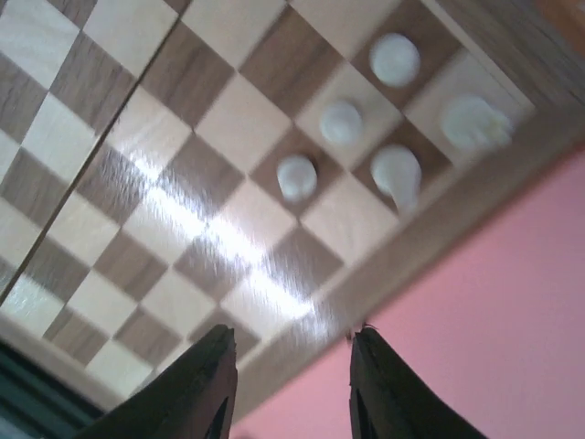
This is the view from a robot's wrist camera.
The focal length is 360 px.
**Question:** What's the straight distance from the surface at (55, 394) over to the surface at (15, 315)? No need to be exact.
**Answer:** 95 mm

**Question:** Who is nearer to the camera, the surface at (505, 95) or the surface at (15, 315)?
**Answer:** the surface at (505, 95)

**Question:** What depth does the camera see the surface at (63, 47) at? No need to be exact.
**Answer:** 145 mm

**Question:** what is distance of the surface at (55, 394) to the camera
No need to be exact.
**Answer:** 255 mm

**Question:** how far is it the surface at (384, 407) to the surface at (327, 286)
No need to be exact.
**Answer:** 106 mm

